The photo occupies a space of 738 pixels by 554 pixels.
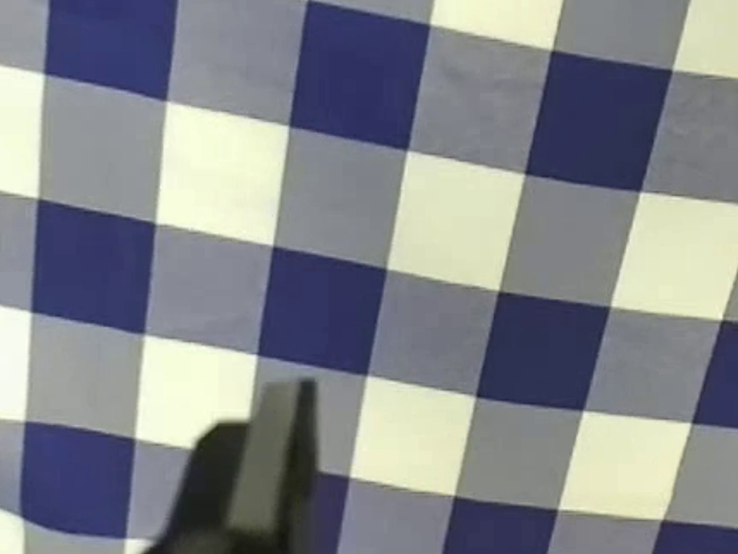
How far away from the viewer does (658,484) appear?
18.63 inches

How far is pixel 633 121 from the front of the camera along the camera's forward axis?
414 mm

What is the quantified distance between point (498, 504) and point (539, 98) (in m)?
0.159

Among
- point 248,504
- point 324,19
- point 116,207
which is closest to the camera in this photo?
point 248,504

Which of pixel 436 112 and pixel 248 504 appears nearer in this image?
pixel 248 504

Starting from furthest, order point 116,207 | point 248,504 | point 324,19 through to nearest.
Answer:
point 116,207 → point 324,19 → point 248,504

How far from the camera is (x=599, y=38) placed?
0.403m

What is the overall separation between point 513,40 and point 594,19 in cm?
2.6

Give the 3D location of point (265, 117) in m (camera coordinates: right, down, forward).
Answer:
(-0.034, -0.052, 0.415)

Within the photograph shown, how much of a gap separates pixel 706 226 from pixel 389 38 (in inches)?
4.97

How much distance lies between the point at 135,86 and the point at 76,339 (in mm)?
96

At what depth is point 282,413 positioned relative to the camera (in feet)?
0.483

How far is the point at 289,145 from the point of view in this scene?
0.419 m

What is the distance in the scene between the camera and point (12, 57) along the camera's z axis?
40.9 cm

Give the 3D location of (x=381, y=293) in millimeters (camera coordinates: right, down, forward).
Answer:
(4, 6, 441)

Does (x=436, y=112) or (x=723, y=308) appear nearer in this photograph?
(x=436, y=112)

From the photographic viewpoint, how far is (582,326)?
44.6 centimetres

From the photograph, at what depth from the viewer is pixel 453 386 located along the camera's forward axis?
17.96 inches

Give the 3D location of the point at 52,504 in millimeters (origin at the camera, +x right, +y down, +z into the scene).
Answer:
(-119, 86, 478)

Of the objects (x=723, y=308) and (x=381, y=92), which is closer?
(x=381, y=92)

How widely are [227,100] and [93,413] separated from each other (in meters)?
0.129

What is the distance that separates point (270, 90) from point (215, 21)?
0.091ft

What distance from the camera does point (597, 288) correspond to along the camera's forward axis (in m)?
0.439
